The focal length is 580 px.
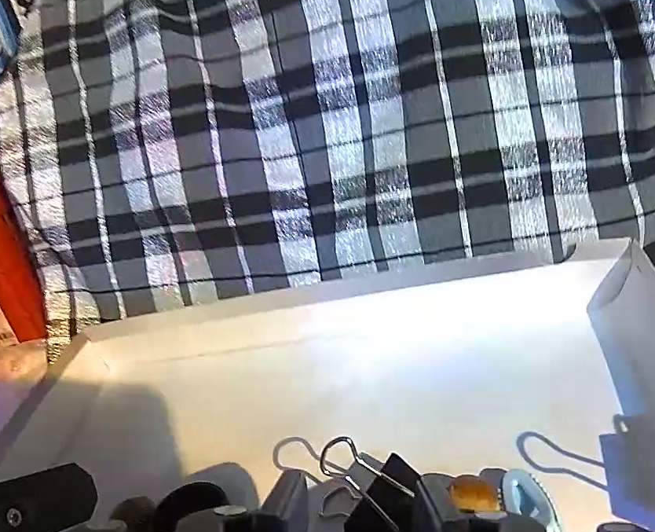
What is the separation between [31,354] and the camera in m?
0.40

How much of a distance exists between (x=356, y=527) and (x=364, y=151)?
176 millimetres

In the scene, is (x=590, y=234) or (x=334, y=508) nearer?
(x=334, y=508)

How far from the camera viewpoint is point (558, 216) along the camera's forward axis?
0.842ft

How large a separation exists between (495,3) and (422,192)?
0.10m

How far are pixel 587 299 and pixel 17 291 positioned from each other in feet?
1.27

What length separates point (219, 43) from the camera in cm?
29.5

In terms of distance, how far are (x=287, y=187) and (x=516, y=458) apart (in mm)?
172

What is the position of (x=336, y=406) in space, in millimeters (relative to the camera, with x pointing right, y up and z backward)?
(4, -60, -247)

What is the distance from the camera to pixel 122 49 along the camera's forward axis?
30.0 centimetres

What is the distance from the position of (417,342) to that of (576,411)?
0.08 metres

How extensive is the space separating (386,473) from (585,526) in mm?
70

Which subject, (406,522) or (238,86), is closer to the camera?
(406,522)

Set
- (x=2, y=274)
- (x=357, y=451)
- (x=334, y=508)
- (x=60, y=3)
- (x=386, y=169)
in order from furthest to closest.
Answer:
(x=2, y=274)
(x=60, y=3)
(x=386, y=169)
(x=357, y=451)
(x=334, y=508)

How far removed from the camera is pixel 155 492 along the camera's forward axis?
9.16 inches

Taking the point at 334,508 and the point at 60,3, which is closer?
the point at 334,508

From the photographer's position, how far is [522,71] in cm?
25.2

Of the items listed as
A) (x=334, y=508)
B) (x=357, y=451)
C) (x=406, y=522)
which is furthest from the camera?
(x=357, y=451)

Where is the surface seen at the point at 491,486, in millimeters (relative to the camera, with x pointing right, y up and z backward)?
(55, -73, -181)

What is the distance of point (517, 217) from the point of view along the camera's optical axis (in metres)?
0.26

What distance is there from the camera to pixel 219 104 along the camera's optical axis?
292mm

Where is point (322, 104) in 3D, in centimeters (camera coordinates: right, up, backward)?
(-0.3, 8.1, -28.6)

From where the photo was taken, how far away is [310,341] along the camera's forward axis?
28.8cm
